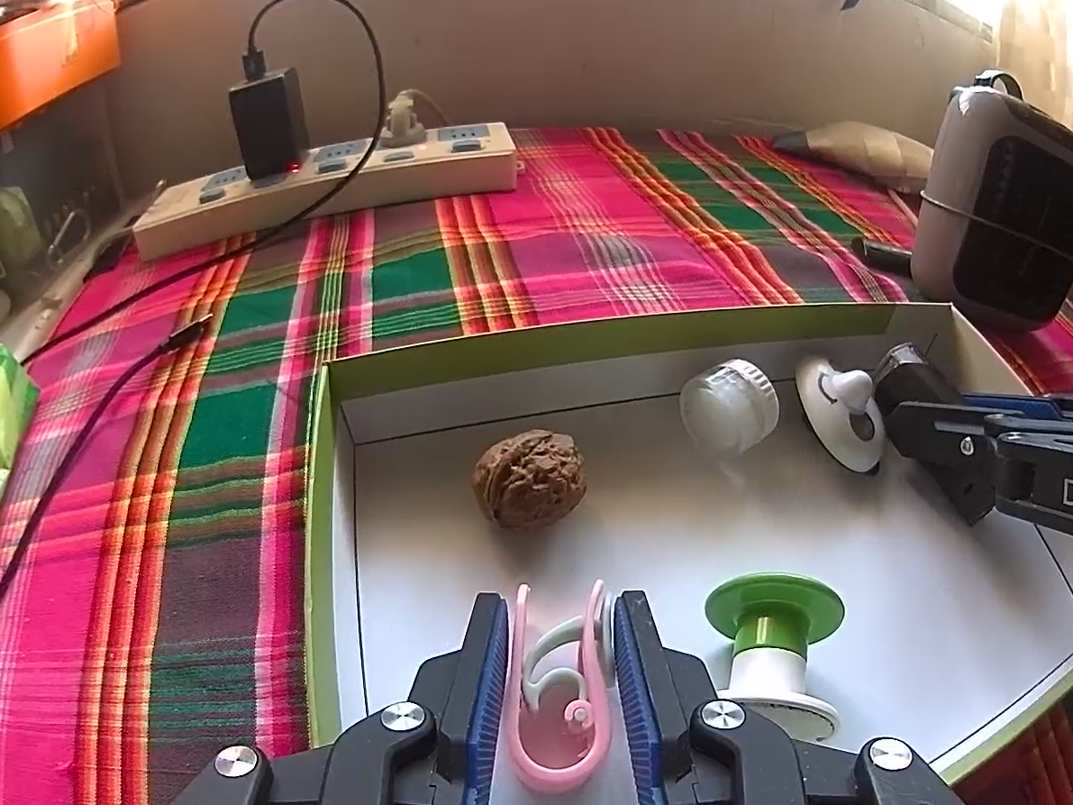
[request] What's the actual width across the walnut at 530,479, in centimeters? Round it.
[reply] Close to 3 cm.
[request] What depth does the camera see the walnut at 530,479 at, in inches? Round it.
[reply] About 5 in from the camera.
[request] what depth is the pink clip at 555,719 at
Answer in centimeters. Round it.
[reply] I'd say 11 cm.
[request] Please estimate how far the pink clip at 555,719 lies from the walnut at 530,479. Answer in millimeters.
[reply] I'd say 57 mm.
